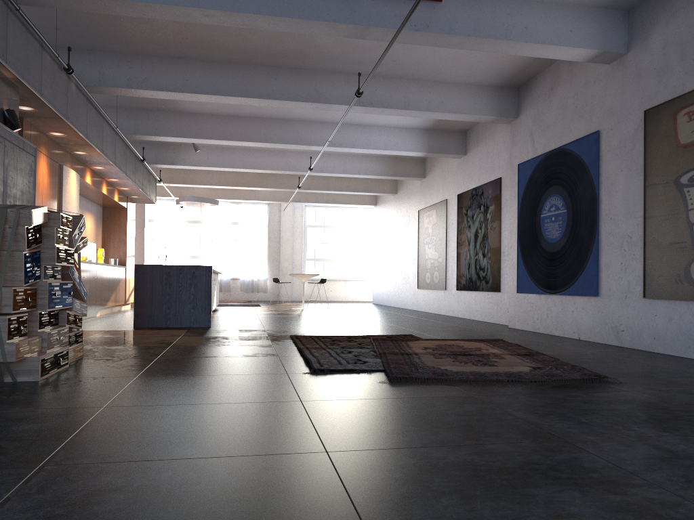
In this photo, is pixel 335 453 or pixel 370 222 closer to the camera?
pixel 335 453

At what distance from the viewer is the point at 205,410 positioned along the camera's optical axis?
3.30 meters

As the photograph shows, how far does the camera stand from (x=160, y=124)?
11459mm

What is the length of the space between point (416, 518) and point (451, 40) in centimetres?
605

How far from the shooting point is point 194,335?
7877 millimetres

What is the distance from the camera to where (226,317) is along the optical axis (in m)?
11.8

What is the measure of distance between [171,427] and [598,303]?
19.9ft

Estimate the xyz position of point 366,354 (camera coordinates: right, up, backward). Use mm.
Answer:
(-53, -790, -5825)

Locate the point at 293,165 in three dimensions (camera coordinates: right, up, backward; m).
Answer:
(-1.96, 2.67, -14.90)

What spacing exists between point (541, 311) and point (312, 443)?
6.95 metres

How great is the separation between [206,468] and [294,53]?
7351mm

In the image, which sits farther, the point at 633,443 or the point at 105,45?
the point at 105,45

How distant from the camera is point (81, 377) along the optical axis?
4376mm

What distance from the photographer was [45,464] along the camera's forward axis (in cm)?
230

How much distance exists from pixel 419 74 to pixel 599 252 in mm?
3957

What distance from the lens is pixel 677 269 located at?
6206mm

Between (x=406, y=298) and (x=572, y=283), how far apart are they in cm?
922

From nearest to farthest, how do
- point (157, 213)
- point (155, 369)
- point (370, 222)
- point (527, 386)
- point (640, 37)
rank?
point (527, 386) → point (155, 369) → point (640, 37) → point (157, 213) → point (370, 222)

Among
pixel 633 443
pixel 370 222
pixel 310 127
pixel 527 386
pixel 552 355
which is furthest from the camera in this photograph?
pixel 370 222

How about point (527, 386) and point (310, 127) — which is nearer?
point (527, 386)

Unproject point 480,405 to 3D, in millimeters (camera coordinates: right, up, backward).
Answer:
(637, -781, -3525)

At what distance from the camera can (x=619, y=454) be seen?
2.54 m

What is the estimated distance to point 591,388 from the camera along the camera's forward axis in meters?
4.18
